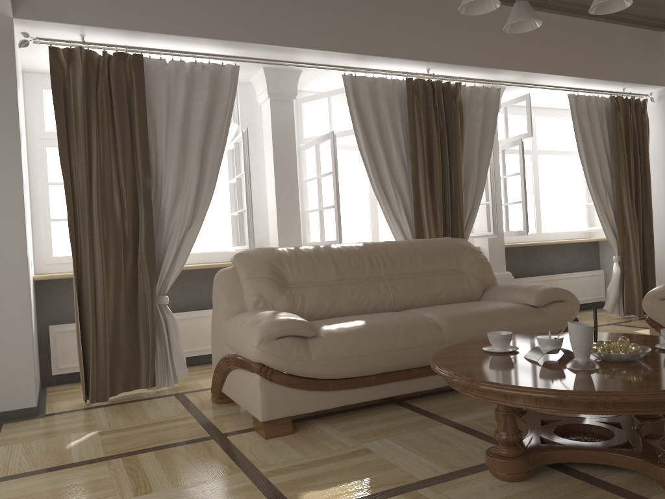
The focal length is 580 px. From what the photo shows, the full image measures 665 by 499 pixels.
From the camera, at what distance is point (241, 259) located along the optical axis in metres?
3.42

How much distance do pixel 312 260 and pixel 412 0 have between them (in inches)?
93.8

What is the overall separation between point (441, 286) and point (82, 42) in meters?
2.72

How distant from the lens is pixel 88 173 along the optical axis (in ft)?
11.7

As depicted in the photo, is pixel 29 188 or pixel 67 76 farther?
pixel 29 188

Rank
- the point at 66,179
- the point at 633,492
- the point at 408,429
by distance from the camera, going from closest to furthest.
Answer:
the point at 633,492
the point at 408,429
the point at 66,179

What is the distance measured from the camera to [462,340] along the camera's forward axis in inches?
123

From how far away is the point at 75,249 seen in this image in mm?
3552

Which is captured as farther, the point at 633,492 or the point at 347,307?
the point at 347,307

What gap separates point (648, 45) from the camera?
5.73 metres

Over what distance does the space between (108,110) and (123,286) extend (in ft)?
3.66

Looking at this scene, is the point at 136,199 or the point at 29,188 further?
the point at 29,188

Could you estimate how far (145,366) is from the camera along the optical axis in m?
3.73

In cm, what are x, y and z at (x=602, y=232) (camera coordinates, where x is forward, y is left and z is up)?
(660, -310, 19)

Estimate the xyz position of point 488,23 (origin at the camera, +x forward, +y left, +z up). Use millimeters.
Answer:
(4849, -1315, 1900)

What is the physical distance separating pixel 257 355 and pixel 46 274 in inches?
93.5

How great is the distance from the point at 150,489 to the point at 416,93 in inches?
140

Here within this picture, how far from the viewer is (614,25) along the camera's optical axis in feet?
18.1

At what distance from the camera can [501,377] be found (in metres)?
1.98

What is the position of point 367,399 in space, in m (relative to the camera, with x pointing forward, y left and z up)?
(2.93, -0.18, -0.76)

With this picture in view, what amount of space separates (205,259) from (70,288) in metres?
1.05

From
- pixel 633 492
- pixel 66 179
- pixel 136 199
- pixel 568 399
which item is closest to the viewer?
pixel 568 399

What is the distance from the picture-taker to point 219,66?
4.02 m
